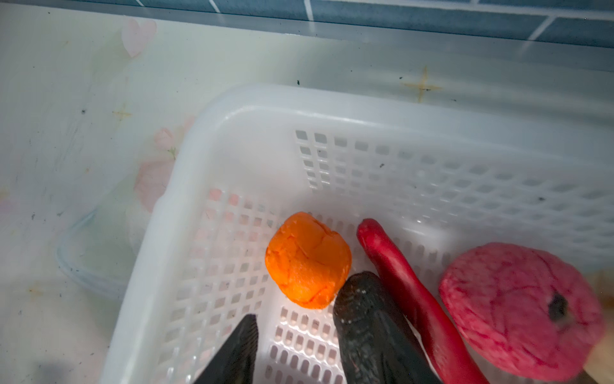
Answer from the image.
**Question:** I want to know how far the pink ball seen at (521, 301) is from the camera.
**Answer:** About 108 mm

**Question:** I want to know how far the aubergine seen at (380, 349) is from the camera.
**Answer:** About 84 mm

**Question:** I want to know how far the orange ball seen at (308, 259) is from the camera.
**Answer:** About 136 mm

